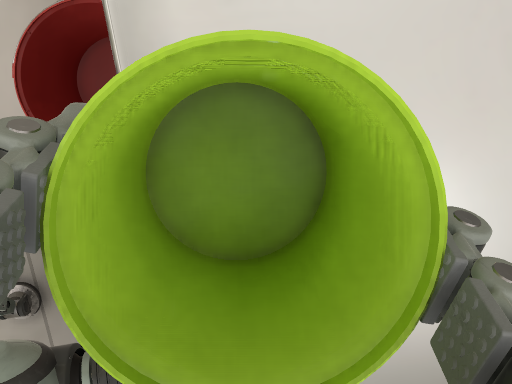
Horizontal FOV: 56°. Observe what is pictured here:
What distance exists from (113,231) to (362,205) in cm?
8.2

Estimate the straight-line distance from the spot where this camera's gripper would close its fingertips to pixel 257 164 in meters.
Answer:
0.05

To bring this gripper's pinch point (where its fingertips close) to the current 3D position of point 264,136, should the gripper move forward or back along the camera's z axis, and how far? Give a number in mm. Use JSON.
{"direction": "forward", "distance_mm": 49}

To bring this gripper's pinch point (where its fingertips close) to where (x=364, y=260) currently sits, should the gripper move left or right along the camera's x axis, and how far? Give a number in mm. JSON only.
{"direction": "right", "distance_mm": 37}

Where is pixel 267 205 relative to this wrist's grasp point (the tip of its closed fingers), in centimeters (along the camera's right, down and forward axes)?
(0.7, 0.9, 5.6)

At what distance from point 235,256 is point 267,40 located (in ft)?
0.39

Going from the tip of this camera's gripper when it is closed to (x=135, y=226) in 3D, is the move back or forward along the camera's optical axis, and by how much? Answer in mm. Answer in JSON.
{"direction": "forward", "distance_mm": 24}

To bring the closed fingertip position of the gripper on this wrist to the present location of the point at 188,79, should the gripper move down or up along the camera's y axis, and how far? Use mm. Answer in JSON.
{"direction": "up", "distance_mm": 30}

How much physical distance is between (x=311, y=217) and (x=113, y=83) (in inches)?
4.76

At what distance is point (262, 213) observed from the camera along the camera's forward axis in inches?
8.10

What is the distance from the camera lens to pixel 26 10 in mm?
1062

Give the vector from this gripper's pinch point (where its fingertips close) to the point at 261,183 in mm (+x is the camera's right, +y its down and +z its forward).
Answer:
(5, -1, 53)

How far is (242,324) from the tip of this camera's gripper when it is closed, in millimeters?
49

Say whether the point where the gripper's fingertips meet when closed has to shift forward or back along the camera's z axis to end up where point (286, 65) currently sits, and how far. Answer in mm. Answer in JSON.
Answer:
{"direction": "back", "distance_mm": 25}

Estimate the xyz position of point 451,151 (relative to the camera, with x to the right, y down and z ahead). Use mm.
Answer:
(118, -24, 292)

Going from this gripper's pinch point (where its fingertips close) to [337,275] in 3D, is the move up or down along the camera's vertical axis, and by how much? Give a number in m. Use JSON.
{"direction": "down", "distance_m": 0.031}

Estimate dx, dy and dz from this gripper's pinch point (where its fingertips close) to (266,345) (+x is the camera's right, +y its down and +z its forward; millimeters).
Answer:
(6, 51, 1)

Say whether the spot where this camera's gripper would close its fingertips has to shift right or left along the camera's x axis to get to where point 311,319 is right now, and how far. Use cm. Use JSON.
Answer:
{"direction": "right", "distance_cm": 2.0}

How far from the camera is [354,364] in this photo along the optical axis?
132 mm

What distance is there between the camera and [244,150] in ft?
0.65
